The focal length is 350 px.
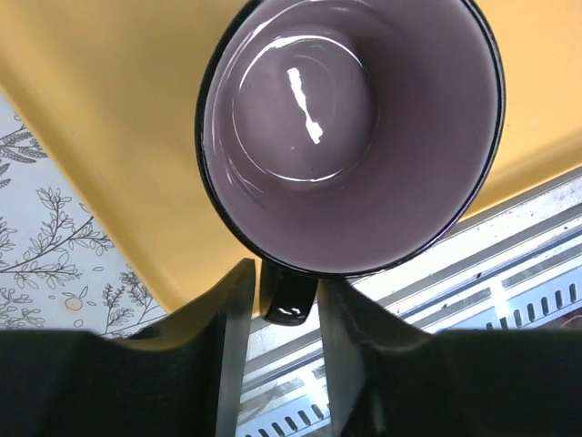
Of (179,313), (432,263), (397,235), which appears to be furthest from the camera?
(432,263)

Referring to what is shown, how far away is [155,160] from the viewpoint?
0.175m

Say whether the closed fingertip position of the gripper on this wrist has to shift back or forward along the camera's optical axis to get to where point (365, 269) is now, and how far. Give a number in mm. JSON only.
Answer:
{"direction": "back", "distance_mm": 39}

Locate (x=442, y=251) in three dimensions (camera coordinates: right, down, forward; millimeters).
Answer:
(95, 18, 225)

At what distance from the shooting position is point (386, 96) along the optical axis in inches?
5.48

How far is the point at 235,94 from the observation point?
14.6cm

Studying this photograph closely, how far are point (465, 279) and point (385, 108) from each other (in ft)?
0.487

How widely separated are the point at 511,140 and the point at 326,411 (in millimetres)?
196

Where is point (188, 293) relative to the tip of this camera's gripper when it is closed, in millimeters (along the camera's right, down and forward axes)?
(-57, 22, 56)

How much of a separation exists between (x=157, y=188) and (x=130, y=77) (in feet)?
0.174

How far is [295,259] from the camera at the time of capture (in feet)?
0.362

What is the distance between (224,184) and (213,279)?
11.6 centimetres

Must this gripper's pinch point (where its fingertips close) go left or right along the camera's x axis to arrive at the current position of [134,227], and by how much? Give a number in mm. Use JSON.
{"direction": "left", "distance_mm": 80}

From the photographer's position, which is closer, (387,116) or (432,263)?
(387,116)

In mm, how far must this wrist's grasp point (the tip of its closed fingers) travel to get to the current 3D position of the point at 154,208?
81

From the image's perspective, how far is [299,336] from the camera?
23.5cm

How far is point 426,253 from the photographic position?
8.81 inches

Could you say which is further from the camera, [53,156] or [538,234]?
[538,234]

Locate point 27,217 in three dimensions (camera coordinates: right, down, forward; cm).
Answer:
(-13.6, -0.3, 17.9)

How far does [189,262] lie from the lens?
19.9cm

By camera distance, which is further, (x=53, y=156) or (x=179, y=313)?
(x=53, y=156)

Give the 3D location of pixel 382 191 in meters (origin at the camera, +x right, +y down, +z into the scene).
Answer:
(0.033, -0.012, 0.132)

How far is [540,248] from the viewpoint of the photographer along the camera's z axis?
23.7 centimetres

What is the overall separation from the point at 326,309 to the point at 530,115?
7.12 inches

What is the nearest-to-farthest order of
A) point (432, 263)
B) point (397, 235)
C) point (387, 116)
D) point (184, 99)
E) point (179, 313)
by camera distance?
1. point (179, 313)
2. point (397, 235)
3. point (387, 116)
4. point (184, 99)
5. point (432, 263)

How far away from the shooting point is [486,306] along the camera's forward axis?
0.817 feet

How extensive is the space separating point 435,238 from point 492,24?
13.4 centimetres
